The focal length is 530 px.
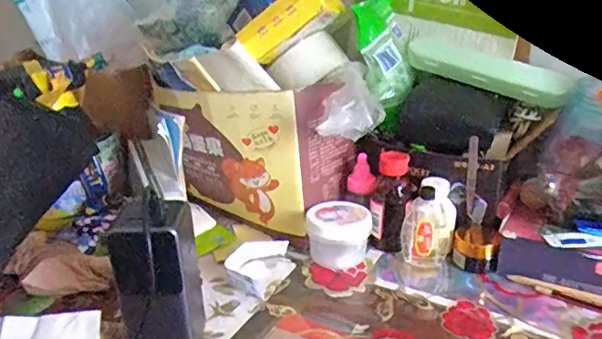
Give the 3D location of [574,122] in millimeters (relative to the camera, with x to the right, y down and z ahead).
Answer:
(251, -43, 483)

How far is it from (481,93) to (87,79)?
45.6cm

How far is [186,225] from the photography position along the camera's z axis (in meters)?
0.42

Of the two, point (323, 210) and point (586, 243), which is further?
point (323, 210)

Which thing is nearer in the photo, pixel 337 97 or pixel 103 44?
pixel 337 97

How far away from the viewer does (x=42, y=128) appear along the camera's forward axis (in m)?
0.60

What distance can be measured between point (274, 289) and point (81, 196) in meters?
0.26

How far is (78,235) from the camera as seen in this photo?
0.57 meters

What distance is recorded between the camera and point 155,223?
0.38m

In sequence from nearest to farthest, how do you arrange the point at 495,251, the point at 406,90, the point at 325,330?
the point at 325,330
the point at 495,251
the point at 406,90

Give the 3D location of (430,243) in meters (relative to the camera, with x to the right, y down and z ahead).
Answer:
(0.131, 0.075, 0.533)

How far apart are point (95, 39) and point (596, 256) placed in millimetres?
632

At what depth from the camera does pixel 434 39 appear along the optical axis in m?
0.59

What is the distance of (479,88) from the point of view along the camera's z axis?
22.07 inches

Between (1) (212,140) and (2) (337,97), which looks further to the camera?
(1) (212,140)

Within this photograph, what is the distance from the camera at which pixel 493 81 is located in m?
0.54

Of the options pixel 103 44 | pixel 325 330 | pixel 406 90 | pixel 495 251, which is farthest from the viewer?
pixel 103 44

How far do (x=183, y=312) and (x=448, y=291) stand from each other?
256mm

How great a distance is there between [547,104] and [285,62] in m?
0.27

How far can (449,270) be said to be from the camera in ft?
1.77

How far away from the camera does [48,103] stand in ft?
1.88

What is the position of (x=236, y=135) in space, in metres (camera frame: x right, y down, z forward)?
(-0.066, -0.035, 0.544)

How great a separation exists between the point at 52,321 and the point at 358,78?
0.33m
